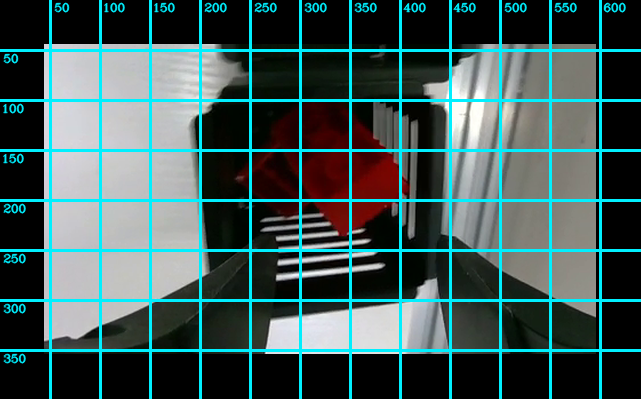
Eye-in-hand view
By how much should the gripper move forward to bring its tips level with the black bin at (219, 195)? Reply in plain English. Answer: The forward distance from the fingertips along the gripper's pointing direction to the black bin at (219, 195) is 18 millimetres.
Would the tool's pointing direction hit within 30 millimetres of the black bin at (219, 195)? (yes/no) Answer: no
